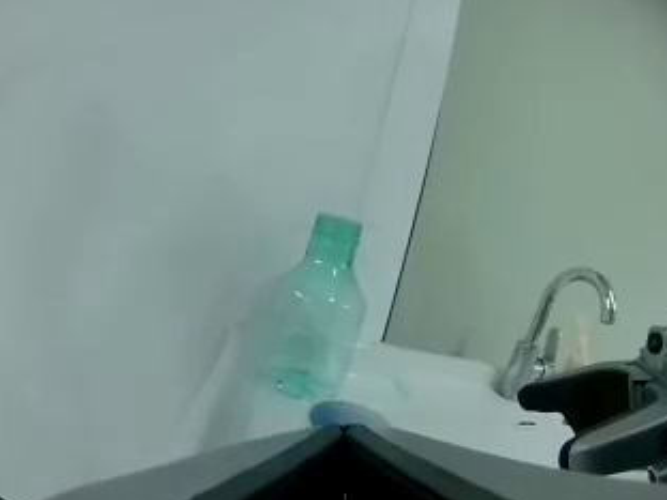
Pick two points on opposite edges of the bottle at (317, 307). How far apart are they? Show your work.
True span ≈ 12.7 cm
Opposite edges: (266, 293), (361, 319)
Apparent span = √((361 − 266)² + (319 − 293)²) = 98 px
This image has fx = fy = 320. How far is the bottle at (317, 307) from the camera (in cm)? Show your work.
Depth = focal length × true span ÷ apparent span = 320 × 12.7 ÷ 98 = 41.5 cm
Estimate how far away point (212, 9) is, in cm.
48.3
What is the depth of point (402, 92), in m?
0.525
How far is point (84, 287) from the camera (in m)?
0.505
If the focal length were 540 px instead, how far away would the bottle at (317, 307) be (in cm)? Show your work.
Depth = focal length × true span ÷ apparent span = 540 × 12.7 ÷ 98 = 70.0 cm
